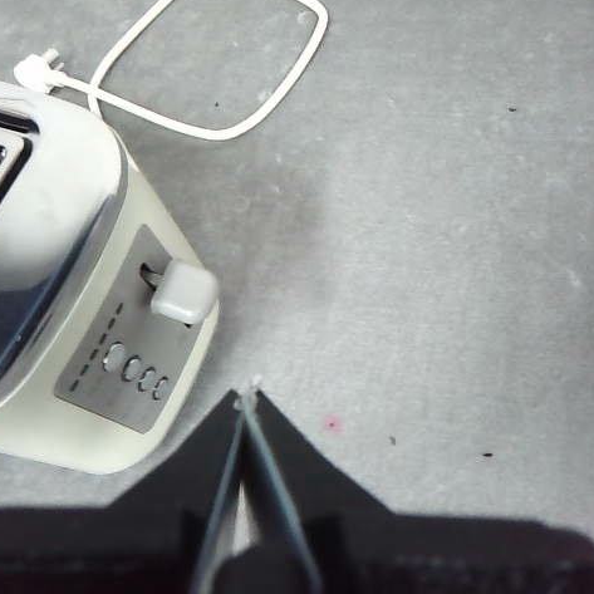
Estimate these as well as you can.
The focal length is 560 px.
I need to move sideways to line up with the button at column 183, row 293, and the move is 3 cm left.
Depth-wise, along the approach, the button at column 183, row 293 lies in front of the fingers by 13 cm.
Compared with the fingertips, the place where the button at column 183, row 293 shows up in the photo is higher.
